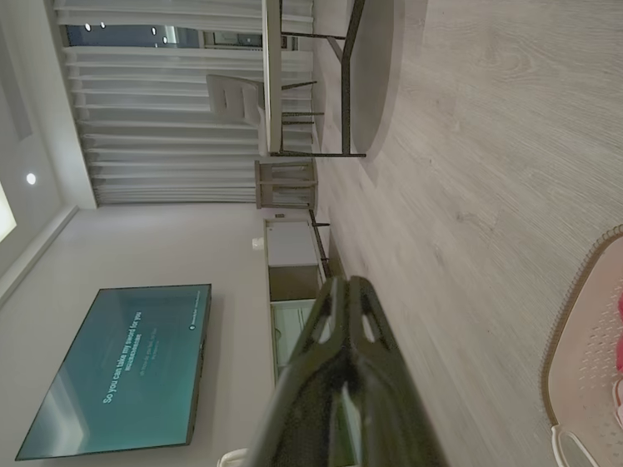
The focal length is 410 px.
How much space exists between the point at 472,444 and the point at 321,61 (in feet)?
9.59

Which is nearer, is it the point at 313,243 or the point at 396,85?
the point at 396,85

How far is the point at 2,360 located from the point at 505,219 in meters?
3.22

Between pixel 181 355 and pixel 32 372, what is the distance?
937 millimetres

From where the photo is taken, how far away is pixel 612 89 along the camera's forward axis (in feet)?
1.79

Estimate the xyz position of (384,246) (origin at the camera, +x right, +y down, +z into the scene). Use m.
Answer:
(0.313, 0.058, 1.735)

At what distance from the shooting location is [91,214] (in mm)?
4533

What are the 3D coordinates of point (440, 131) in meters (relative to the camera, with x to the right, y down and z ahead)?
(0.364, -0.287, 1.127)

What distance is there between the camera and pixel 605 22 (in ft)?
1.79

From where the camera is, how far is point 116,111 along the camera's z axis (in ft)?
13.93

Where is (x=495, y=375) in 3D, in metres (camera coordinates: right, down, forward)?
(0.418, 0.321, 0.907)

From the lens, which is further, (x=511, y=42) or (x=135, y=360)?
(x=135, y=360)

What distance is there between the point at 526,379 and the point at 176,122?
166.13 inches

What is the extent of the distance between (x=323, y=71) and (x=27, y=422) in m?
2.96

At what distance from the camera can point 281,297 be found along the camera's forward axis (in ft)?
8.81

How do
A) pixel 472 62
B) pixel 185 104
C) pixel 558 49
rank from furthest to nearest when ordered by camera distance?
1. pixel 185 104
2. pixel 472 62
3. pixel 558 49

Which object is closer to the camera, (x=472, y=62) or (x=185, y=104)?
(x=472, y=62)

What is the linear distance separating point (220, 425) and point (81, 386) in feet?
2.80

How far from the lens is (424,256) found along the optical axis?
1294 mm

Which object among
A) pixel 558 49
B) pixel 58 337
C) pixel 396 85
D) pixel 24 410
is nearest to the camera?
pixel 558 49

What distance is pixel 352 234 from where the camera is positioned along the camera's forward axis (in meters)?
2.33

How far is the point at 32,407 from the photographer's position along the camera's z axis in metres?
2.49

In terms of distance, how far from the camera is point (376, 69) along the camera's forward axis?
5.585 ft
